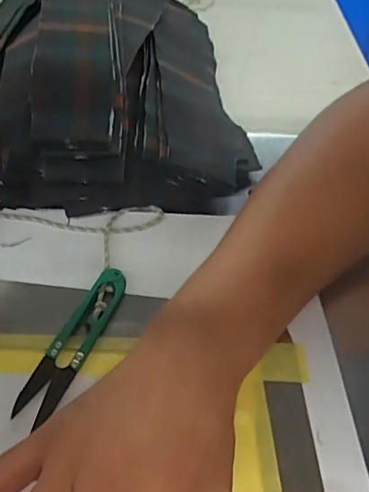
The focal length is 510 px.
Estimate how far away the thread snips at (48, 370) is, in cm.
29.6
